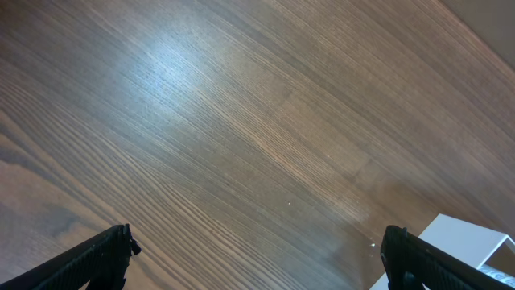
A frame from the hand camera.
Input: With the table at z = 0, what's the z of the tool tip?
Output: 29.6 cm.
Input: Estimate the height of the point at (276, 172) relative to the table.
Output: 0.0 cm.
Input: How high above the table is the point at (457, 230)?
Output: 5.1 cm.
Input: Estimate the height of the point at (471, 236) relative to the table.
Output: 7.3 cm.
